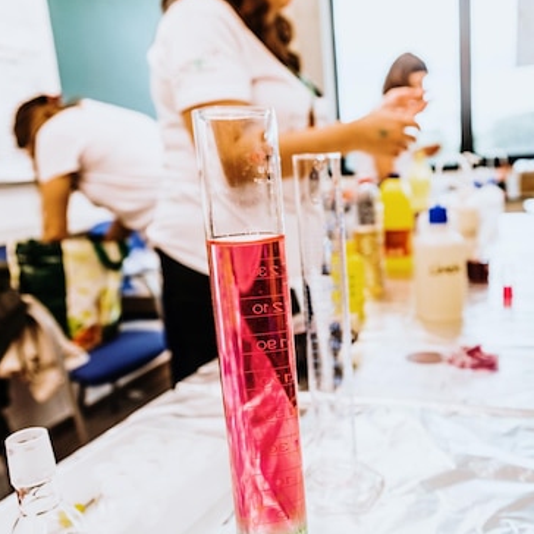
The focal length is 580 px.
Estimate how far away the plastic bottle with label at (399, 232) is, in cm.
153.6
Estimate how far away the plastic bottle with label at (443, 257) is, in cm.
109.0
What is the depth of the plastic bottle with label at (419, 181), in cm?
191.5
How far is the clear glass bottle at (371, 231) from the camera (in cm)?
137.9
